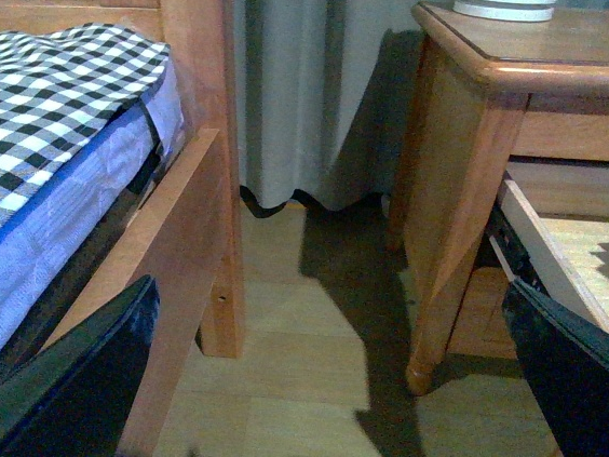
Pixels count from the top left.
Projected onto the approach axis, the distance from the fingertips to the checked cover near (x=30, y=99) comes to 19 centimeters.
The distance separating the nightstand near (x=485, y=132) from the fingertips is 36 centimeters.
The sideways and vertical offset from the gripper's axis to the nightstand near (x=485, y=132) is 18 centimeters to the right and 7 centimeters down.
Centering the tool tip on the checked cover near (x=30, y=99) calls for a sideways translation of 17 centimeters to the left.
